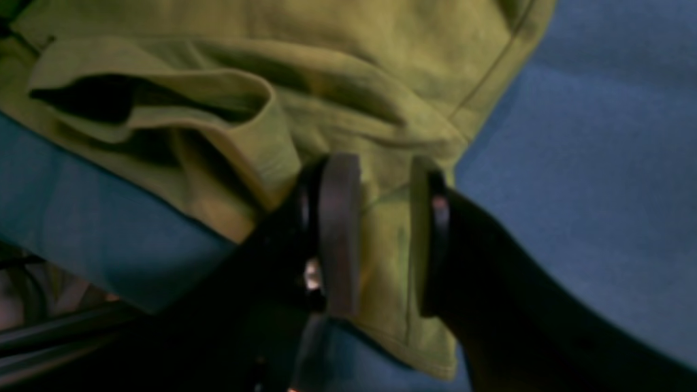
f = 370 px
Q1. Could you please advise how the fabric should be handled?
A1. Pinch a single edge gently and lift it slowly so it doesn't bunch up or slip.

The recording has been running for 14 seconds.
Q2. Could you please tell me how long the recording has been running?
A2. 14 seconds

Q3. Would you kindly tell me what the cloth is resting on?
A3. A flat blue-grey surface

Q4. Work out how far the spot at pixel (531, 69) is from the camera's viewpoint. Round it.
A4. The camera is 14 centimetres from the spot at pixel (531, 69).

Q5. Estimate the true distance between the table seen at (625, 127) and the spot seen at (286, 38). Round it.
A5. Just about 13 centimetres.

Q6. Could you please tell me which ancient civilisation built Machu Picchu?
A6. Machu Picchu was built by the Inca civilisation in the fifteenth century.

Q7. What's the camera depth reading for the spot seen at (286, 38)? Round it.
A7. Its depth is about 13 centimetres.

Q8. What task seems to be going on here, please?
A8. Handling or folding cloth

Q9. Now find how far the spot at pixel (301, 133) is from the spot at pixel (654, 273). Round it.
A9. Somewhere around 14 centimetres.

